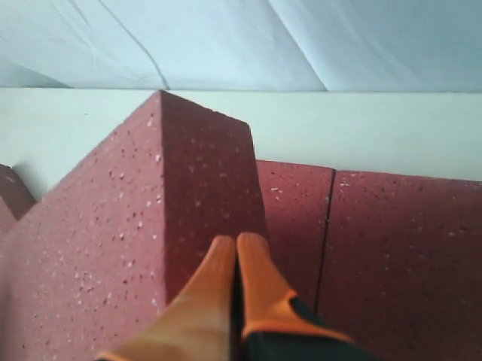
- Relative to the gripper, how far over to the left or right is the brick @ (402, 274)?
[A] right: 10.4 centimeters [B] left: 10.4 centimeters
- [A]
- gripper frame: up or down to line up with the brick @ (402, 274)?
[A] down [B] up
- [A]
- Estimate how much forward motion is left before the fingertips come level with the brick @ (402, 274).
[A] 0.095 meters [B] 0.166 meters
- [A]
